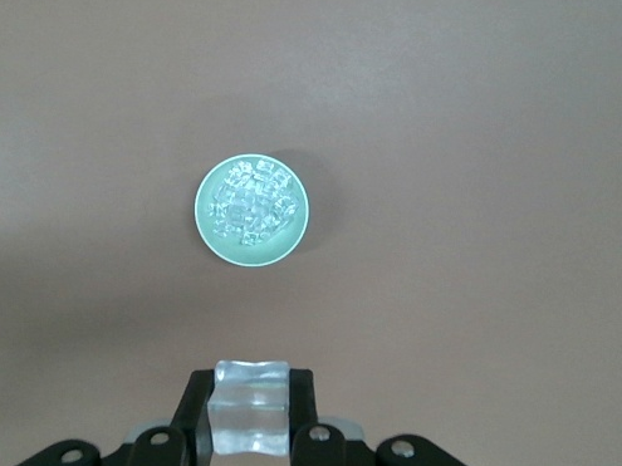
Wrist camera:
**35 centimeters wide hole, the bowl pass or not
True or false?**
True.

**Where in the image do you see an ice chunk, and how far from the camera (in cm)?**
[249, 407], 14 centimeters

